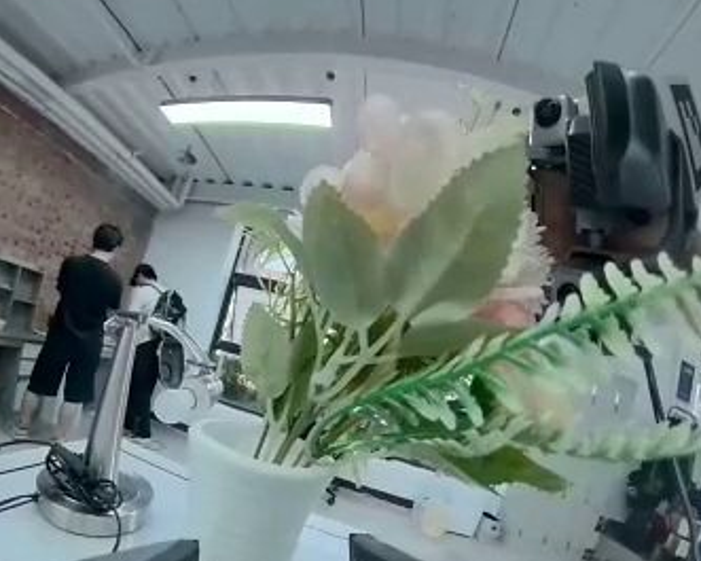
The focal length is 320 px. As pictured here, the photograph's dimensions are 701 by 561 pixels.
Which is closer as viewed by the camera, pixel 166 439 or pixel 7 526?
pixel 7 526

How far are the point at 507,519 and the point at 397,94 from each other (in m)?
3.51

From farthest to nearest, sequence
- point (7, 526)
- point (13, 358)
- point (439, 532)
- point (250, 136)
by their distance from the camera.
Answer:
point (250, 136) > point (439, 532) > point (13, 358) > point (7, 526)

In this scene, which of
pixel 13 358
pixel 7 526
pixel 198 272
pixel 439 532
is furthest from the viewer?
pixel 198 272

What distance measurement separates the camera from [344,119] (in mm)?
2462

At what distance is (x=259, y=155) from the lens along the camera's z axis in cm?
306.0

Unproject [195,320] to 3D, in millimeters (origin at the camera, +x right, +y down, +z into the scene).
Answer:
(-1727, 394, 3311)

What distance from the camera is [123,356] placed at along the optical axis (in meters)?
0.29

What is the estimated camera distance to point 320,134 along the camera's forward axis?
2.67 meters

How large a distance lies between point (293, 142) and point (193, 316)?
6.879 feet

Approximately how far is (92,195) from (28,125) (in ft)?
3.10

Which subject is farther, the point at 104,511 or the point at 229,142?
the point at 229,142

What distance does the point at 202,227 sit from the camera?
3.60 meters

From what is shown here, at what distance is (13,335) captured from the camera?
1.55 meters

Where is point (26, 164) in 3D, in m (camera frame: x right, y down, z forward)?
(-2.514, -1.197, 1.859)

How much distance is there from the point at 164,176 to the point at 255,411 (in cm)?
307.7

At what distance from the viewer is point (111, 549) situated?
0.585 feet

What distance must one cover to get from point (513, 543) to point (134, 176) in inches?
194.81

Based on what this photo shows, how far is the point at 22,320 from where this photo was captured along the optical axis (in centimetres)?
187.6

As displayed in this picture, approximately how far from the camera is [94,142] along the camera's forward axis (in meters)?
2.33

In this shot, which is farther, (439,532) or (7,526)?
(439,532)

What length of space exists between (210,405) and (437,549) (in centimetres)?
254.9

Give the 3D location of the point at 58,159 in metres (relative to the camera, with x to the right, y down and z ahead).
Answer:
(-2.465, -1.294, 2.177)
